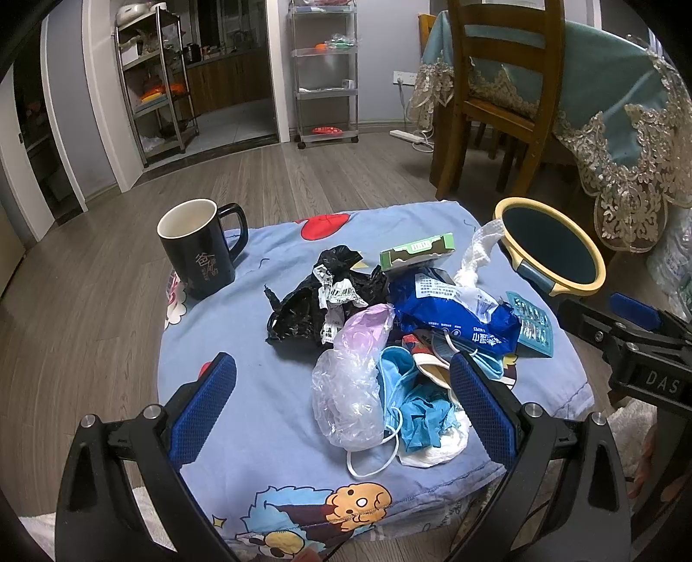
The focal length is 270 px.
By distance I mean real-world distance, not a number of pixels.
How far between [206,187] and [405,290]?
1.172 meters

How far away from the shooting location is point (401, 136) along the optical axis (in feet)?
4.581

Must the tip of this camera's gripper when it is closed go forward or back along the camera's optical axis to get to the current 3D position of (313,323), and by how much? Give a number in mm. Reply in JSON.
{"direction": "forward", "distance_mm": 104}

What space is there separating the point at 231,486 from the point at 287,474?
5.6 cm

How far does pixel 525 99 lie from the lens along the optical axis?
44.0 cm

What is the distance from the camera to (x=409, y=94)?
4.440 ft

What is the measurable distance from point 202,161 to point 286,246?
1.423m

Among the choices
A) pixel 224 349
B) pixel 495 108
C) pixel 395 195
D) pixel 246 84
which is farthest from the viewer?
pixel 246 84

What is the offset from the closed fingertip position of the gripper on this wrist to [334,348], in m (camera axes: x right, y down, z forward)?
(-0.007, 0.021, 0.091)

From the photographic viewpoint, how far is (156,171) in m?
1.374

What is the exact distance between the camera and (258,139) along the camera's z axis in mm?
1499

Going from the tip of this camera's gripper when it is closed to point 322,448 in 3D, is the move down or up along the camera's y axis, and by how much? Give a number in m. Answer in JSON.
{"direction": "down", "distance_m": 0.116}

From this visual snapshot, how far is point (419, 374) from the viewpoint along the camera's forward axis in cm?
22.4

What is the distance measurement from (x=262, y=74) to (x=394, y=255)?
10.537ft

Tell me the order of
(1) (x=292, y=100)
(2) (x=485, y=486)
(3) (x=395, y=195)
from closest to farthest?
(2) (x=485, y=486) → (3) (x=395, y=195) → (1) (x=292, y=100)

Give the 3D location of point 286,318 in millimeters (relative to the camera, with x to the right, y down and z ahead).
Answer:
(-59, 37, 270)

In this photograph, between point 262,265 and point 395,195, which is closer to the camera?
point 262,265

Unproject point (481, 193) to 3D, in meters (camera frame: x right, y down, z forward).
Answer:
(0.588, -0.379, 0.974)

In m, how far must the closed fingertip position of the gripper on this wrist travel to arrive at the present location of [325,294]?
0.112

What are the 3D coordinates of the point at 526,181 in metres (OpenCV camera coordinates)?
(0.477, -0.264, 0.535)

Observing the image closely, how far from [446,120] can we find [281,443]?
101.0cm

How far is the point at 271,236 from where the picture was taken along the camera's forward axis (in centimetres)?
39.3

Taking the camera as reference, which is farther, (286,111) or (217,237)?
(286,111)

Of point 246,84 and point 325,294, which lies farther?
point 246,84

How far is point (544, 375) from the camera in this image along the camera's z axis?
235 mm

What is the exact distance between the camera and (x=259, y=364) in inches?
10.47

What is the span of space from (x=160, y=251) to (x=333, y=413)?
0.894 meters
